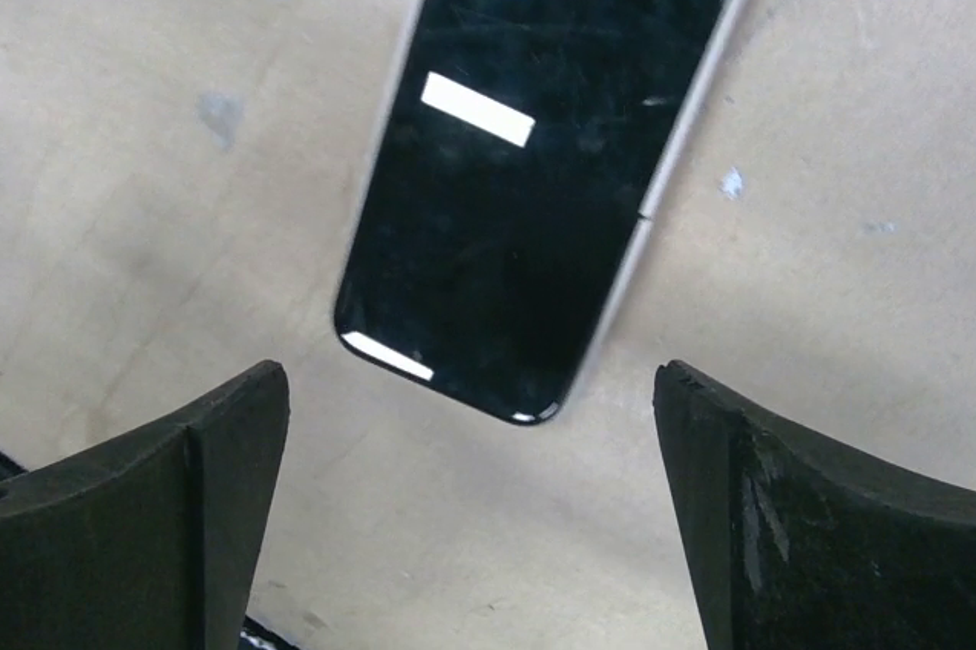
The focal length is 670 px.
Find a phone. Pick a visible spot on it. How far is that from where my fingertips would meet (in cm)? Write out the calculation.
Where the fingertips would meet: at (471, 374), depth ≈ 15.0 cm
Phone: at (572, 31), depth ≈ 15.7 cm
Ahead = object depth − fingertip depth = 15.7 − 15.0 = 0.7 cm
Right of the fingertips ≈ 2.4 cm
Down from the fingertips ≈ -8.0 cm
Total distance = √(ahead² + right² + down²) = √(0.7² + 2.4² + (-8.0)²) = 8.4 cm
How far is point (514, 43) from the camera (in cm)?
16.1
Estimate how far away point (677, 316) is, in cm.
18.3
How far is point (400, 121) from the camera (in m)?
0.174
